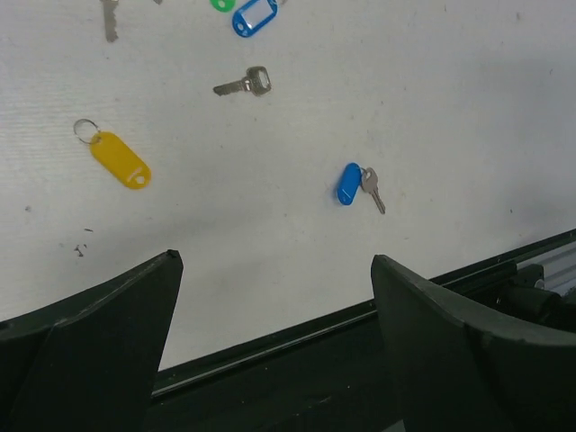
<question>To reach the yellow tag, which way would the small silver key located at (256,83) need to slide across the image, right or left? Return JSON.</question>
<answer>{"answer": "left"}</answer>
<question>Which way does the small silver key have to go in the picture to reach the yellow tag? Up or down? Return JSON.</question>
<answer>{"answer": "down"}</answer>
